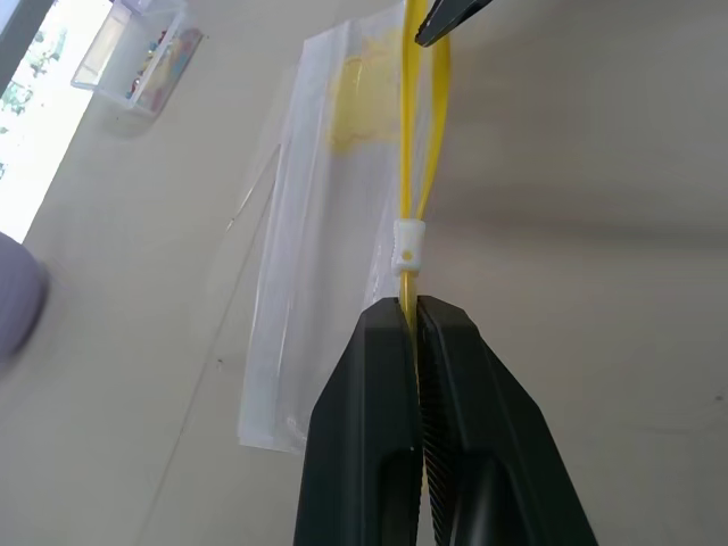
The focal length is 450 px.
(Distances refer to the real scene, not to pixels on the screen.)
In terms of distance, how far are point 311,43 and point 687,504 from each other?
0.773ft

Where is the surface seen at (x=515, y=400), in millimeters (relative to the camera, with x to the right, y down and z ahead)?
(22, 18, 65)

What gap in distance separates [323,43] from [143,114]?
212 millimetres

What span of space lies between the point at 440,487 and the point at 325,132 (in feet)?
0.543

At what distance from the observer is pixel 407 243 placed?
9.7 cm

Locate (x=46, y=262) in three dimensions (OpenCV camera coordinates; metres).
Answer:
(-0.275, -0.014, 0.381)

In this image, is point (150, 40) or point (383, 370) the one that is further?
point (150, 40)

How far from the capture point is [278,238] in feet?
0.655

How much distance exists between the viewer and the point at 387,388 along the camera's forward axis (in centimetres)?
6.5

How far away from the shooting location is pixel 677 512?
9.7 cm

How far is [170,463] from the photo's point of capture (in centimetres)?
20.3

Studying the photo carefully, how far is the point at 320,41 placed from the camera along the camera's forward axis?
0.728 feet

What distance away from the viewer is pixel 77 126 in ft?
1.474

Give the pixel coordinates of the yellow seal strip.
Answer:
(408, 148)

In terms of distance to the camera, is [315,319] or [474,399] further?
[315,319]

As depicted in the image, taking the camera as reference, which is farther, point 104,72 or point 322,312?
point 104,72

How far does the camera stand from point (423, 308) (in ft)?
0.283
